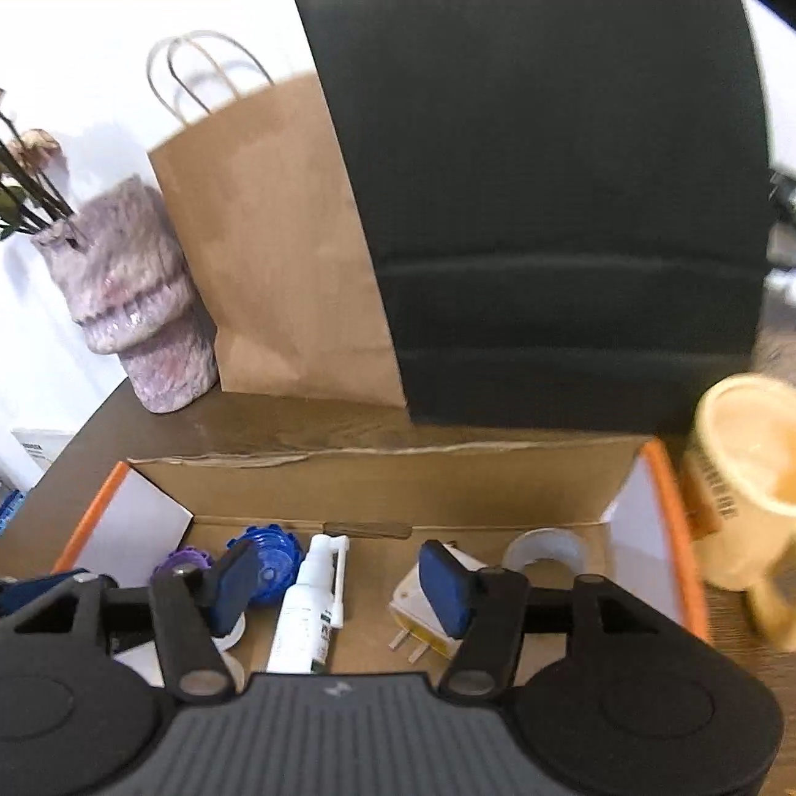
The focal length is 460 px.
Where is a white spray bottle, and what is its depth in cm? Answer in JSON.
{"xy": [307, 618], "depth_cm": 22.3}
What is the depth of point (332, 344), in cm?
36.1
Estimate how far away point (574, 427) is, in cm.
29.7
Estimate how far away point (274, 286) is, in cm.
35.3
